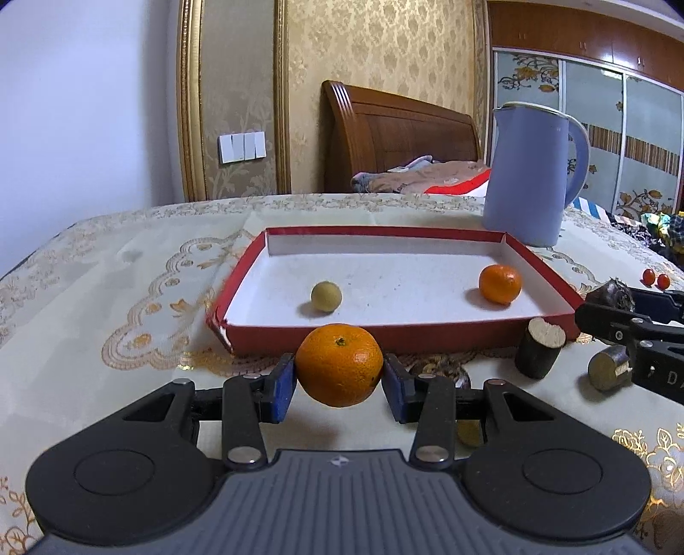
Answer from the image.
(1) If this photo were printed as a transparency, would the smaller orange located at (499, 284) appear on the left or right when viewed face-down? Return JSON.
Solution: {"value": "left"}
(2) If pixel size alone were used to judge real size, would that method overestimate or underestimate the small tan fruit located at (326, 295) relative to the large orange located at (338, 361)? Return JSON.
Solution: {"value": "underestimate"}
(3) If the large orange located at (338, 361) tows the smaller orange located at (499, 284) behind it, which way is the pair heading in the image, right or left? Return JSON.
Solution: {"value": "left"}
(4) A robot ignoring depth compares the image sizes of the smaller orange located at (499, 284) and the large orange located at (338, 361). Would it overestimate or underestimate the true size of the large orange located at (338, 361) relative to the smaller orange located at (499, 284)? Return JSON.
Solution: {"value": "overestimate"}
